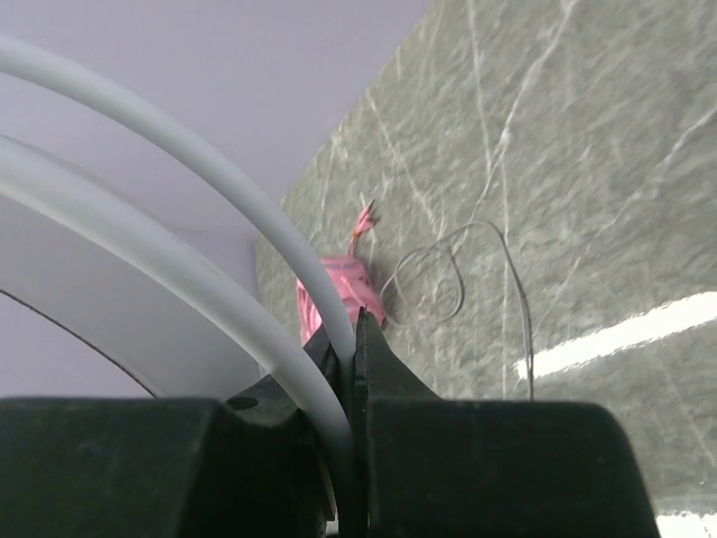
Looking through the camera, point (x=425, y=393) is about 80 mm away.
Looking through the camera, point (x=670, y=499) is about 336 mm away.
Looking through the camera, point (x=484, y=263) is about 507 mm away.
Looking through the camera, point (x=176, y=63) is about 650 mm away.
